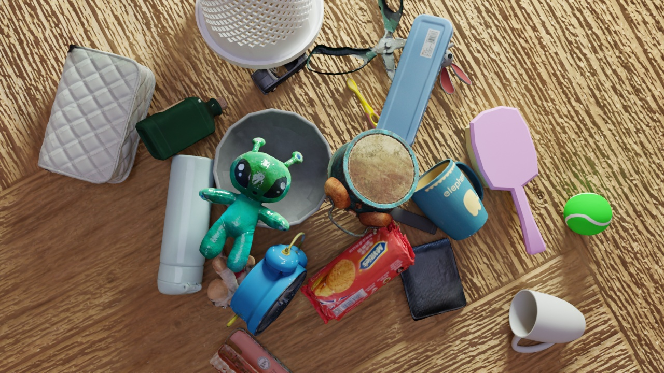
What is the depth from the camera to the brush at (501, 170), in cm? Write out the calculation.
Edges: (486, 110), (535, 254)
True span parallel to the image plane ≈ 23.4 cm
Span in pixels = √((535 - 486)² + (254 - 110)²) = 152 px
Focal length ≈ 480 px
Depth = focal length · true span / span in pixels = 480 · 23.4 / 152 = 73.9 cm
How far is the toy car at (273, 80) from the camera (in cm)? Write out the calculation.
Edges: (253, 82), (307, 55)
True span parallel to the image plane ≈ 9.2 cm
Span in pixels = √((307 - 253)² + (82 - 55)²) = 60 px
Depth = focal length · true span / span in pixels = 480 · 9.2 / 60 = 73.6 cm
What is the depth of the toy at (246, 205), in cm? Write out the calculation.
Edges: (200, 252), (301, 155)
True span parallel to the image plane ≈ 19.7 cm
Span in pixels = √((301 - 200)² + (252 - 155)²) = 140 px
Depth = focal length · true span / span in pixels = 480 · 19.7 / 140 = 67.5 cm
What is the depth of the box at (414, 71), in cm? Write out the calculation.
Edges: (437, 16), (395, 133)
True span parallel to the image plane ≈ 19.0 cm
Span in pixels = √((437 - 395)² + (133 - 16)²) = 124 px
Depth = focal length · true span / span in pixels = 480 · 19.0 / 124 = 73.5 cm
